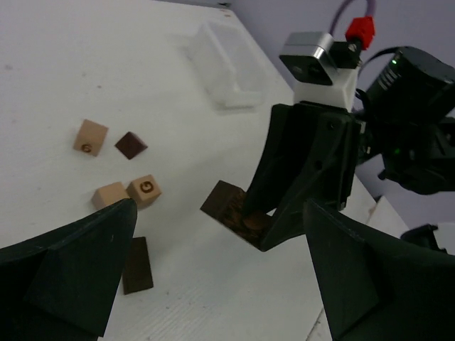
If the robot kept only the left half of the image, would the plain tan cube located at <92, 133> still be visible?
yes
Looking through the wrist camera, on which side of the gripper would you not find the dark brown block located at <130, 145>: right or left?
right
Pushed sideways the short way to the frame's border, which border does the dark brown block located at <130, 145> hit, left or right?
left
